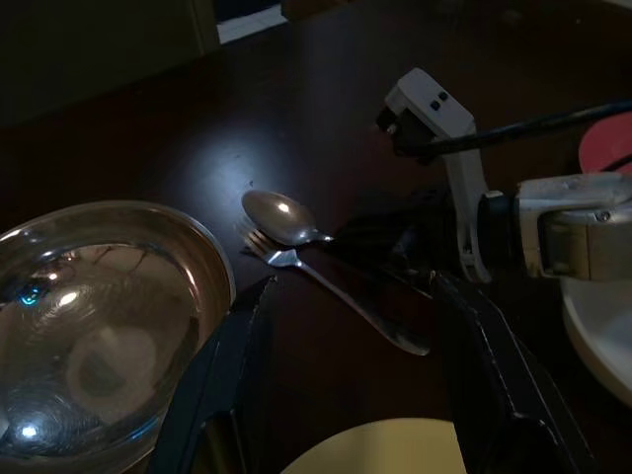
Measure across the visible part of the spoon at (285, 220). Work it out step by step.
Physical size: about 3.7 cm
Edges: (273, 239), (298, 202)
Size in the image = sqrt((298 - 273)^2 + (239 - 202)^2) = 45 px
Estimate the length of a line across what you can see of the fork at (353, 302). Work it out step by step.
Physical size: about 17.1 cm
Edges: (237, 228), (429, 351)
Size in the image = sqrt((429 - 237)^2 + (351 - 228)^2) = 228 px
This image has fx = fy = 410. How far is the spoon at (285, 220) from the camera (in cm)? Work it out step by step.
Distance from the camera = focal length * physical size / size in the image = 410 * 3.7 / 45 = 33.7 cm
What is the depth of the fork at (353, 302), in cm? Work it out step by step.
Distance from the camera = focal length * physical size / size in the image = 410 * 17.1 / 228 = 30.8 cm
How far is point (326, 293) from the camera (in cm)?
28.8
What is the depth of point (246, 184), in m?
0.36
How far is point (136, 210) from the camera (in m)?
0.25
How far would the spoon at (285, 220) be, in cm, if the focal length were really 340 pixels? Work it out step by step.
Distance from the camera = focal length * physical size / size in the image = 340 * 3.7 / 45 = 28.0 cm
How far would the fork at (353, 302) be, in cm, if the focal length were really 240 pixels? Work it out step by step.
Distance from the camera = focal length * physical size / size in the image = 240 * 17.1 / 228 = 18.0 cm
